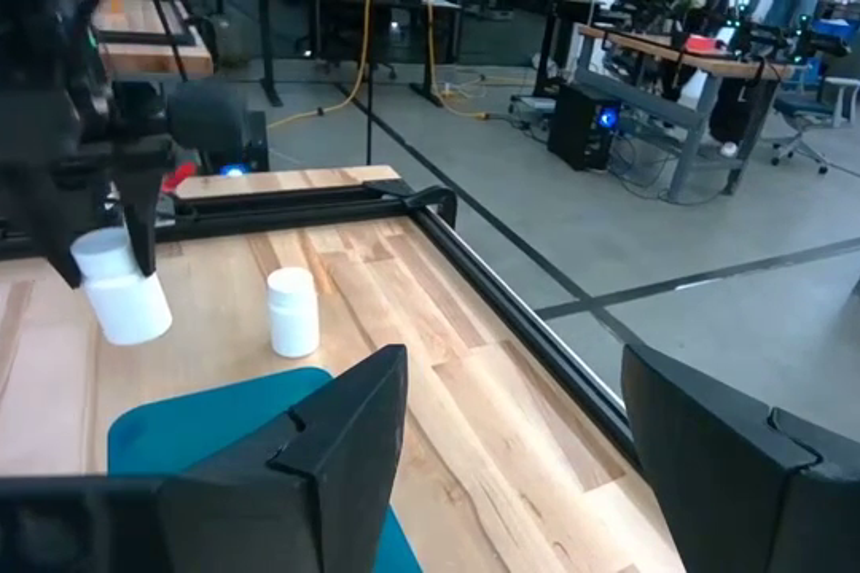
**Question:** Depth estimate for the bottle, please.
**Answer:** 12.9 in.

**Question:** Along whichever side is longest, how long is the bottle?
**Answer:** 3.1 in.

